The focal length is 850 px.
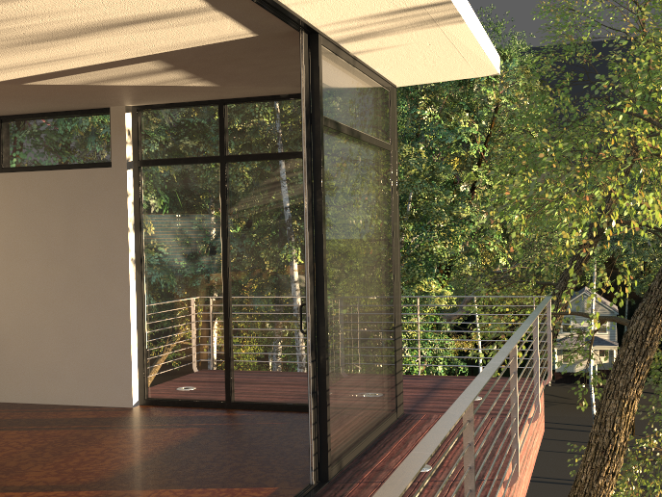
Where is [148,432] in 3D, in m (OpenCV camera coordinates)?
(-1.30, 1.31, 6.06)

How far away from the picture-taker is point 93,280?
23.3 feet

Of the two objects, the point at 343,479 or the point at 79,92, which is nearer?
the point at 343,479

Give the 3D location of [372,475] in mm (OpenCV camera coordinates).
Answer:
(236, 1281, 4804)

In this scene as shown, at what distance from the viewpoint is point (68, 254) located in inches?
282

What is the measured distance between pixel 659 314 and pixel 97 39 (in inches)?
256

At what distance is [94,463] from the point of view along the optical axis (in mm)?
5247

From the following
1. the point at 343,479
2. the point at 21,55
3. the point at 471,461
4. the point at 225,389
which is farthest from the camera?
the point at 225,389

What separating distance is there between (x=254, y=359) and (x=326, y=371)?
2.18 meters

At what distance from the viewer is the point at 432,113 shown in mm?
23935

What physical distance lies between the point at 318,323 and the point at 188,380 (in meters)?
2.61

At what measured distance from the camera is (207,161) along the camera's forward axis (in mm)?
6873

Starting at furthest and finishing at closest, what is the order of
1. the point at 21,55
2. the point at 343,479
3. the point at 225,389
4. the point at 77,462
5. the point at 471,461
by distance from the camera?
the point at 225,389, the point at 77,462, the point at 343,479, the point at 21,55, the point at 471,461

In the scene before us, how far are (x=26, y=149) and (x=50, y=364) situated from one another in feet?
6.09

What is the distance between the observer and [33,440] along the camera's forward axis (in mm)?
5910

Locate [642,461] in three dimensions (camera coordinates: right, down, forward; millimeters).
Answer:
(4549, 3116, 12374)

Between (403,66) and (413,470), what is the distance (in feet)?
14.0

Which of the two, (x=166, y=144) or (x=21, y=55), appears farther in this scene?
(x=166, y=144)

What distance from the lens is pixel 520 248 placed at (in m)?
8.05

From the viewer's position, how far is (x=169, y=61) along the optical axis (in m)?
4.82

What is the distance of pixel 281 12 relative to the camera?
4247 mm

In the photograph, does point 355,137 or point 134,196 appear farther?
point 134,196

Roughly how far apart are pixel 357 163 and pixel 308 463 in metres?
1.88
